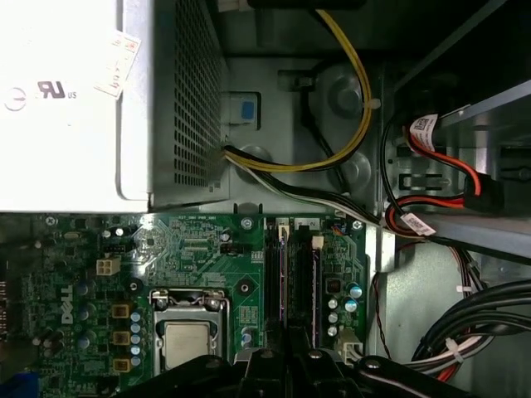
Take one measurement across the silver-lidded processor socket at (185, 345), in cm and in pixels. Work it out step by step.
Real size ≈ 3.0 cm
Opposite edges: (163, 345), (209, 345)
Size in the image = 209 - 163 = 46 px
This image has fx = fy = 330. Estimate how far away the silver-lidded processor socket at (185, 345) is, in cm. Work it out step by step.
Depth = focal length × real size / size in the image = 330 × 3.0 / 46 = 21.5 cm
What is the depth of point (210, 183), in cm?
15.9
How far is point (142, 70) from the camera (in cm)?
7.6
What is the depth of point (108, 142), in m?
0.076
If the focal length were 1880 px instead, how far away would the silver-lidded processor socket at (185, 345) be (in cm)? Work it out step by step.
Depth = focal length × real size / size in the image = 1880 × 3.0 / 46 = 122.6 cm
